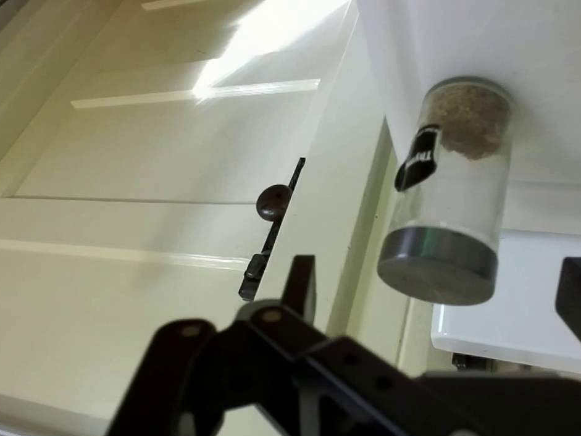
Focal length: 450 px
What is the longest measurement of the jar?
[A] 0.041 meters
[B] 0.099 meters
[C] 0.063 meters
B
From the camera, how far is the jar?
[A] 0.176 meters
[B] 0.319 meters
A
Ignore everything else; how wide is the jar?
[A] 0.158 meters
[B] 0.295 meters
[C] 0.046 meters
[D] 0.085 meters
C
